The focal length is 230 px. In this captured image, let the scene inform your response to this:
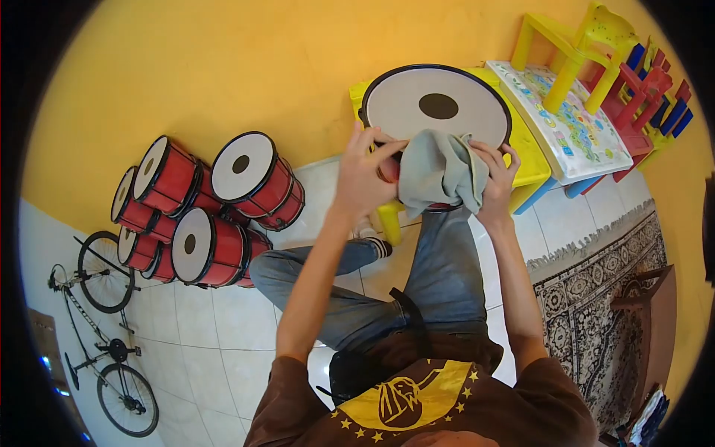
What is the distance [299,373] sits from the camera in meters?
0.277

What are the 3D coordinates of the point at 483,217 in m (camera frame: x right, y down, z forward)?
(0.172, -0.019, 0.319)

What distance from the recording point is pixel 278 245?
36.75 inches

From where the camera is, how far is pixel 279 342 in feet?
1.044

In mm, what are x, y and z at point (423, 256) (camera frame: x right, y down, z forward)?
(139, 70, 584)

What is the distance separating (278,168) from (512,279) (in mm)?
763

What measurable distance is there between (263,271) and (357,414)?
0.435 meters

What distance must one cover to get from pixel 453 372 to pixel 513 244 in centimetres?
21.8

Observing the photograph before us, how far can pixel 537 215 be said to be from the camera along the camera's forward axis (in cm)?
79.4

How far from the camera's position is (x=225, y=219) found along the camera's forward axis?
721 mm

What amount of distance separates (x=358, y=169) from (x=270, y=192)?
55.1 cm

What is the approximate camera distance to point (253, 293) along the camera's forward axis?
0.881 m

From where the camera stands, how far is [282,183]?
2.536ft

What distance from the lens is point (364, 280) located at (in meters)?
0.855

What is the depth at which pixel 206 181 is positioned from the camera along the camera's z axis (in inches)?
25.00

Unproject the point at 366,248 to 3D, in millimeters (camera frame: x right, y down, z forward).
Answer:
(-13, 62, 758)

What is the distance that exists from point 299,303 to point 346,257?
40.1 centimetres
